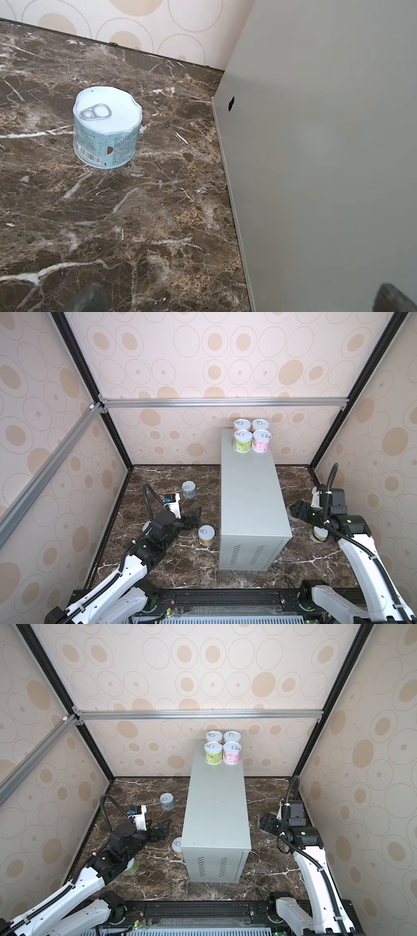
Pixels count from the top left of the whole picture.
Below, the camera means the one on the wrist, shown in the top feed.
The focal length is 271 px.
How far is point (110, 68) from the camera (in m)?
0.454
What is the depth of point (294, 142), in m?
0.270
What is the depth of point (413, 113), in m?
0.167
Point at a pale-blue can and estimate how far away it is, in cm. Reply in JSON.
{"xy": [107, 127], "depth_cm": 30.6}
